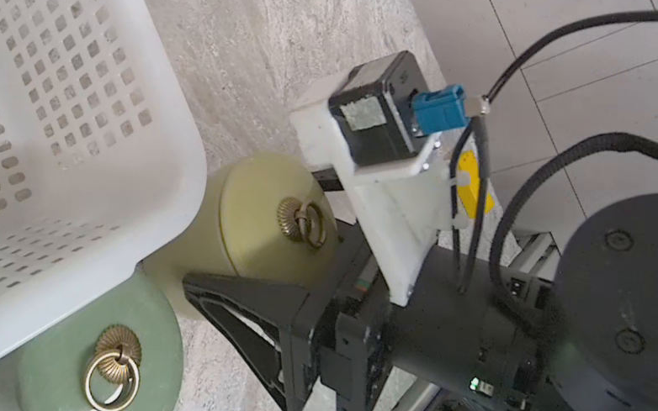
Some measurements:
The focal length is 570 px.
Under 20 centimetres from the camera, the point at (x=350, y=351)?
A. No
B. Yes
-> A
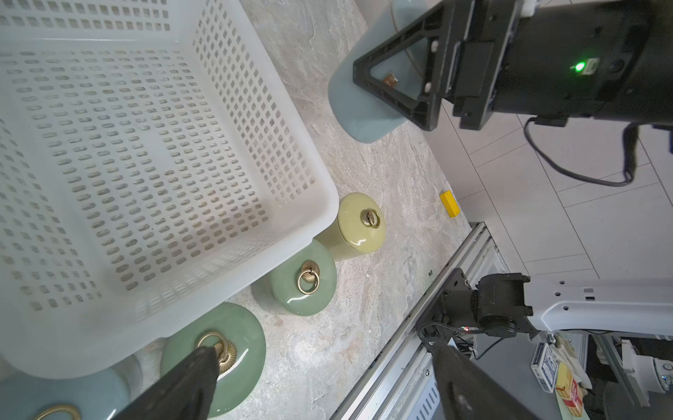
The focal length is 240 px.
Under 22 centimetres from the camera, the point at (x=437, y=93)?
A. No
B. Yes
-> B
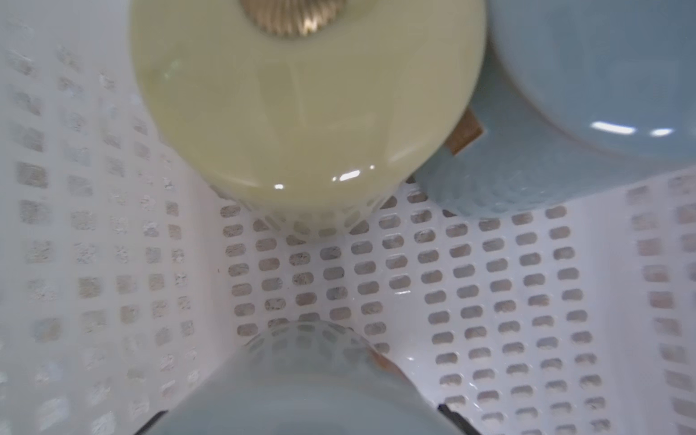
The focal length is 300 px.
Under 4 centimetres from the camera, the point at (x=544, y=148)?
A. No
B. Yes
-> A
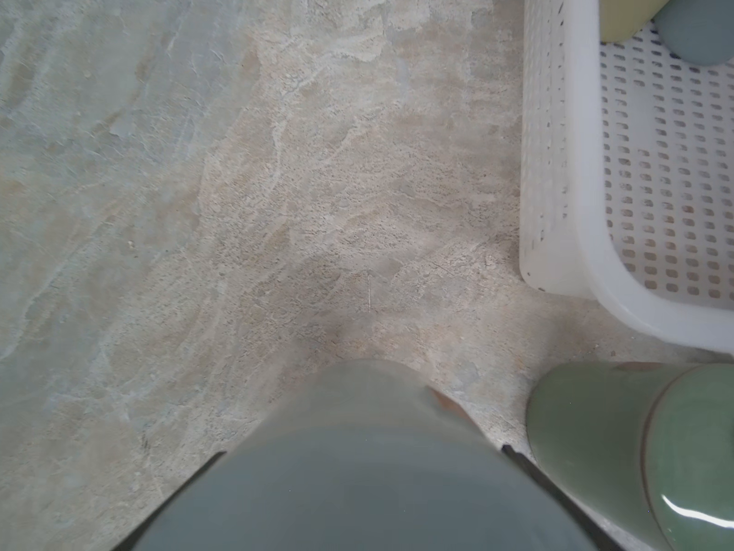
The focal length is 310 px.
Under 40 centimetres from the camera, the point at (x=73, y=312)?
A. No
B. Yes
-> B
